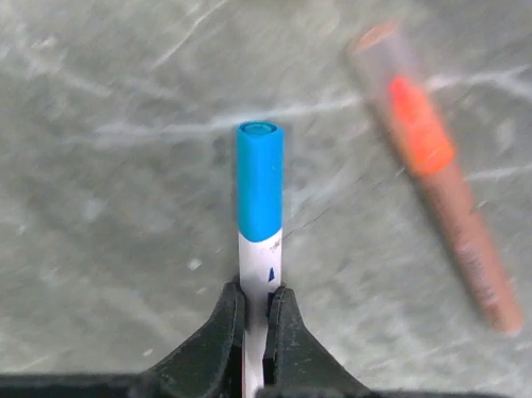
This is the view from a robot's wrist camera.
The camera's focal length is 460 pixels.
Query: Would the blue pen cap make it through a 25 millimetres-wide passage? Yes or no?
Result: Yes.
Query: Tell me how far into the scene the blue pen cap sits, measured from the camera.
Result: It's 111 millimetres away.
Query: Next: overall length of the blue pen cap.
Result: 32 millimetres end to end.
